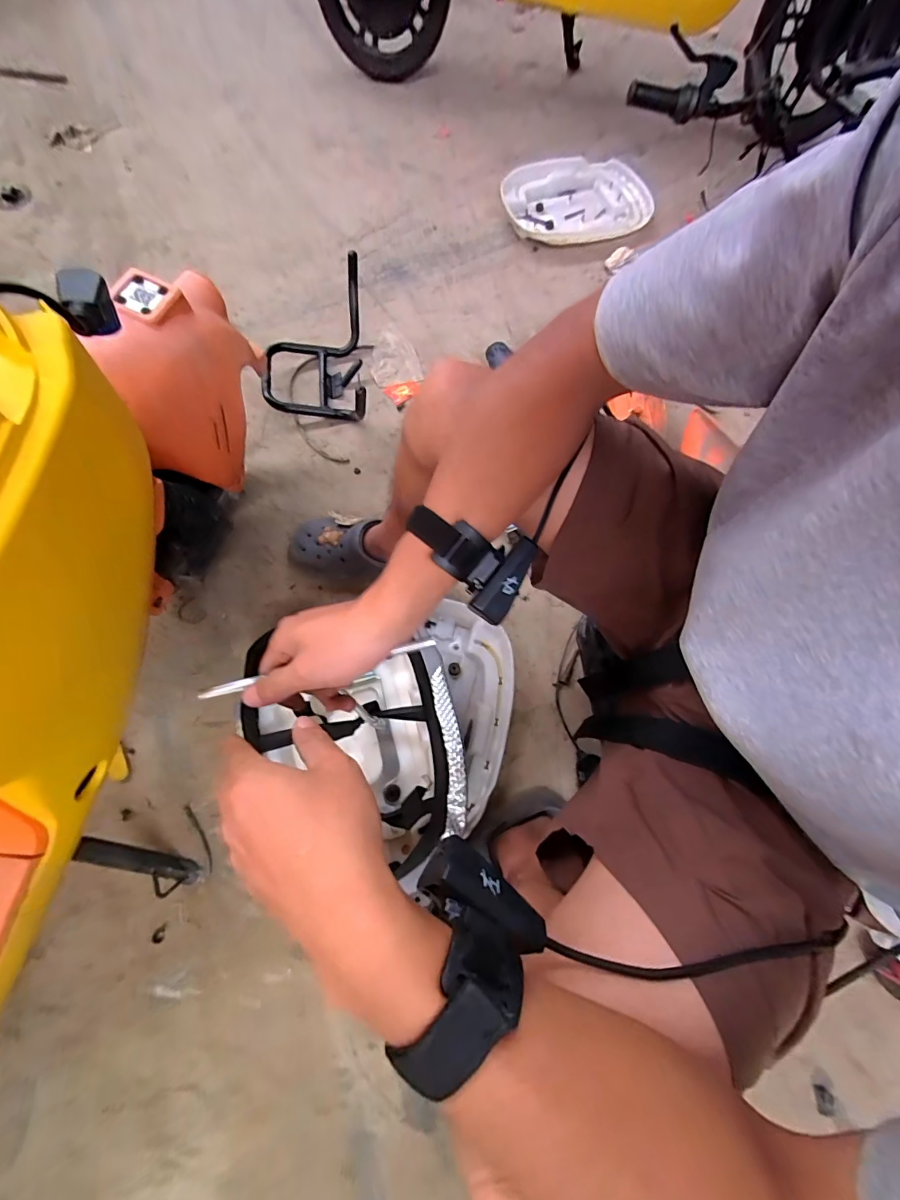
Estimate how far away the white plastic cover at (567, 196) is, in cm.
109.0
